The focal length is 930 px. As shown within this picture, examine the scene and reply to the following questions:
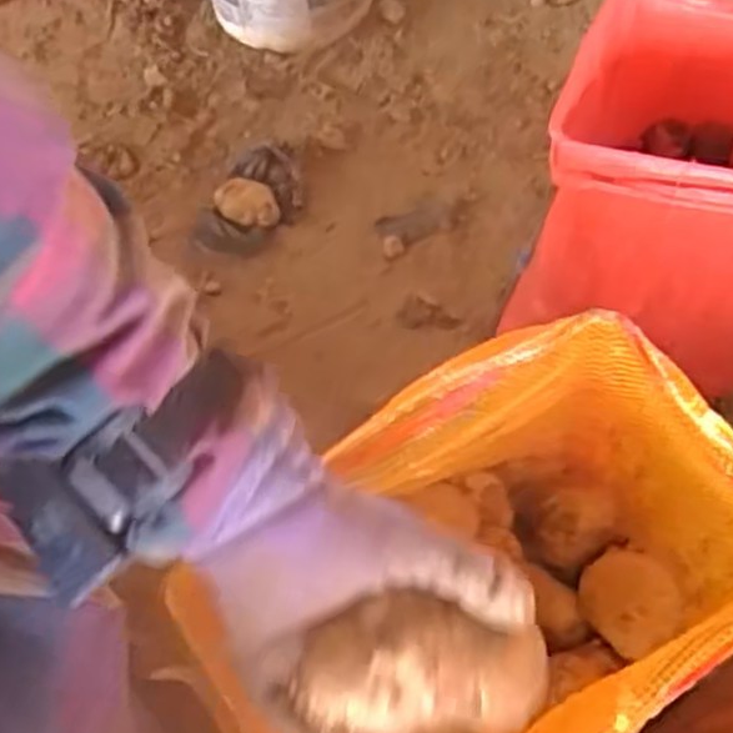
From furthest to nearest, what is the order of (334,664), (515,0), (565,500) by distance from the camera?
(515,0) > (565,500) > (334,664)

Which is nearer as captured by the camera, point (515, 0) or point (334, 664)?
point (334, 664)

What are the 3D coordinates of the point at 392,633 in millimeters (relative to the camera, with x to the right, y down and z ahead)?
(12, 102, 386)

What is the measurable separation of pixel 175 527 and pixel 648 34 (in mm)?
601

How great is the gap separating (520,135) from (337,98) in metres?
0.293

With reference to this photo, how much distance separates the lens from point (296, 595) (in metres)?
0.381

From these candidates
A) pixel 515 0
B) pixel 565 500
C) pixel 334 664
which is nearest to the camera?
pixel 334 664

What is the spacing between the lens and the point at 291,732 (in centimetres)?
40.8

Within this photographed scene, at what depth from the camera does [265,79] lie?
145.5cm

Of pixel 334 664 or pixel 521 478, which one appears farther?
pixel 521 478

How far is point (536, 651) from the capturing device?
0.403 m

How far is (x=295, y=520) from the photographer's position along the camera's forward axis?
372 mm

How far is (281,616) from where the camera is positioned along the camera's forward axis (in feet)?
1.264

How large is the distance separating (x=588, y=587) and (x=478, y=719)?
0.371m

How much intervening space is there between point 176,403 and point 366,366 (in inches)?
35.66

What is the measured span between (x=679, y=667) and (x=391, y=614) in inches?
7.41

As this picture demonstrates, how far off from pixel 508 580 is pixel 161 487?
0.472ft

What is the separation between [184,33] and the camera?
1.460m

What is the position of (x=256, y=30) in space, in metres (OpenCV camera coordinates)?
(-0.173, -0.536, 1.442)

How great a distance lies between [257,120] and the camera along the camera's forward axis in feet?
4.595

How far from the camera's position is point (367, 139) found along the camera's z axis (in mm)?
1401

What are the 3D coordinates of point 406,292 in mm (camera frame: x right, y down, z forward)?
(59, -106, 1288)
